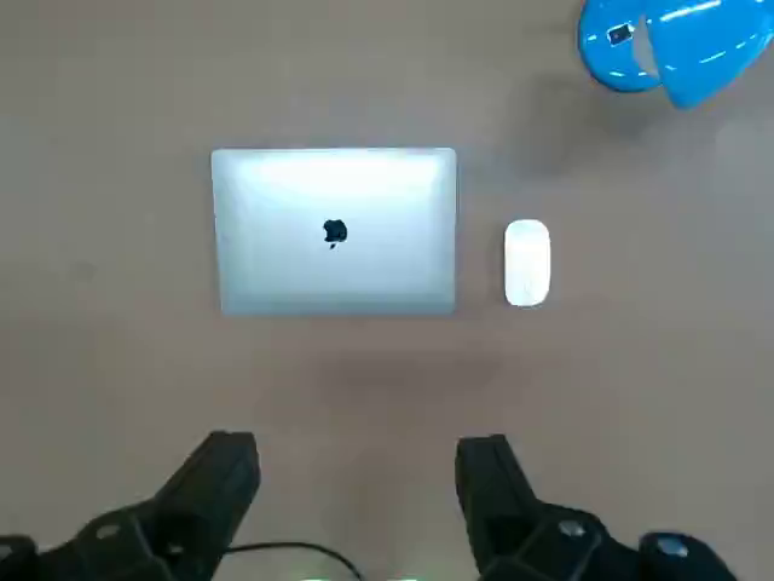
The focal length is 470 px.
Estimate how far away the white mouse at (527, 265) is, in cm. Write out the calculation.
Physical size: about 11.3 cm
Opposite edges: (527, 219), (527, 306)
Size in pixels = 306 - 219 = 87 px
Depth = focal length * physical size / size in pixels = 470 * 11.3 / 87 = 61.0 cm
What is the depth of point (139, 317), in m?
0.619
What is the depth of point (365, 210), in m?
0.591
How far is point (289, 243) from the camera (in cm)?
59.8
